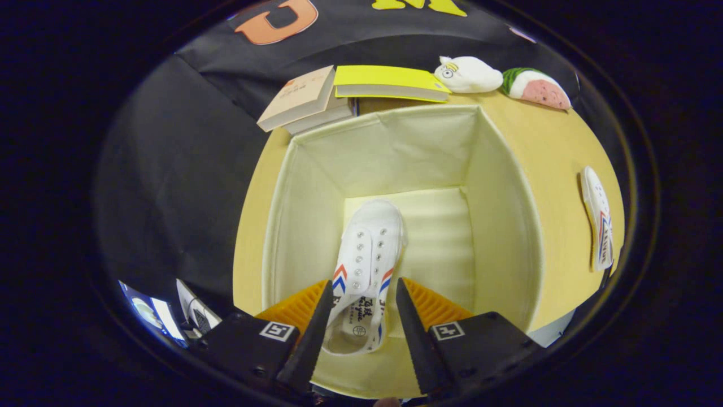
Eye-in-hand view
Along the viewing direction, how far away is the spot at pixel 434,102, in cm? 33.6 cm.
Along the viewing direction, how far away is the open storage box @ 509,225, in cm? 11.3 cm.
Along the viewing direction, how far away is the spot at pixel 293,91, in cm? 32.2 cm.
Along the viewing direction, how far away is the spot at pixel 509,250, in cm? 11.0 cm.
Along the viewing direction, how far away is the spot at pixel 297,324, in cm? 7.5 cm.
